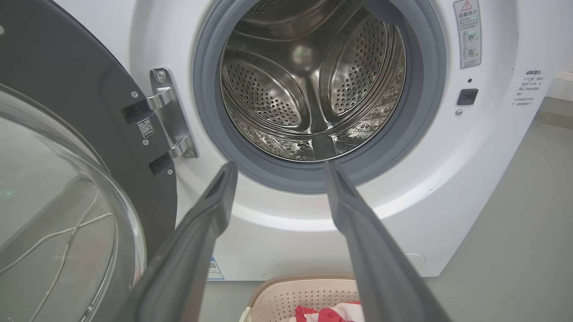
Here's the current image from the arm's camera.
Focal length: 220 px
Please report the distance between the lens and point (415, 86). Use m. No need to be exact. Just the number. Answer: 0.32
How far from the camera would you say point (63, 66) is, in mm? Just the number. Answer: 189
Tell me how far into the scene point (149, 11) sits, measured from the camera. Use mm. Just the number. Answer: 253
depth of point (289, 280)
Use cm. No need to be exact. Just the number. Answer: 45
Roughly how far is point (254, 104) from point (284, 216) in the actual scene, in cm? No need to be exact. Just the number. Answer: 42
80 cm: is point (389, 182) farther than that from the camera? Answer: No.
